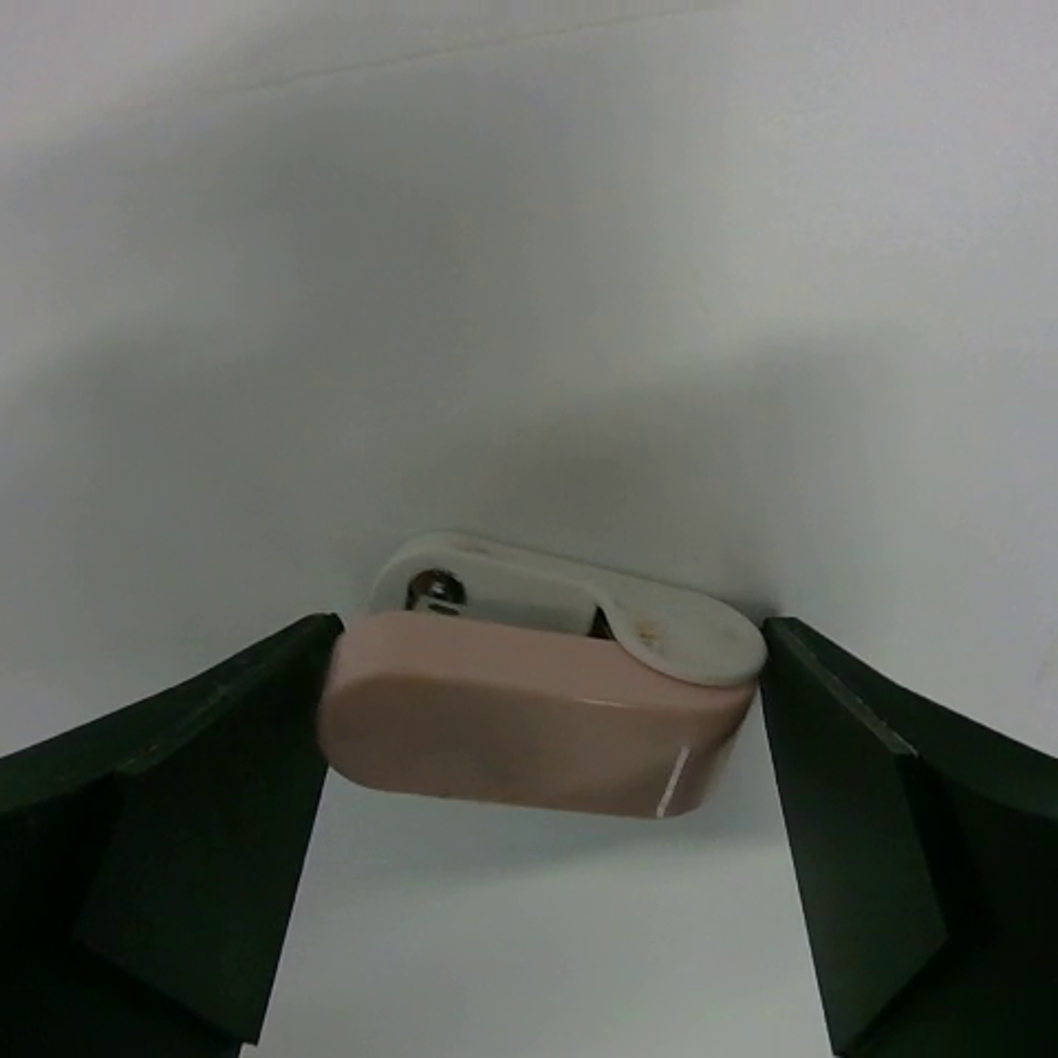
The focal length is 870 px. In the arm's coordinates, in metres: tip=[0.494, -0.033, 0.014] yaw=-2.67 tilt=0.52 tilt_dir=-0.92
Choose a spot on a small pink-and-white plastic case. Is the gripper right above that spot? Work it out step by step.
Small pink-and-white plastic case: at (514, 739)
Spot straight below the gripper: (549, 635)
Error right in the picture ≈ 0.000 m
Error up in the picture ≈ -0.001 m
Picture right, in the arm's axes = (cos(yaw), sin(yaw)) = (cos(-2.67), sin(-2.67)) = (-0.891, -0.454)
Picture up, in the arm's axes = (-sin(yaw), cos(yaw)) = (0.454, -0.891)
Move = error right * picture right + error up * picture up = 0.000 * (-0.891, -0.454) + (-0.001) * (0.454, -0.891) = (0.000, 0.001) m
Goal = tip + move = (0.494, -0.033) + (0.000, 0.001) = (0.494, -0.032) m
Distance to move = sqrt(0.000^2 + 0.001^2) = 0.001 m
Lined up (within 0.02 m)? 0.001 < 0.02, so yes
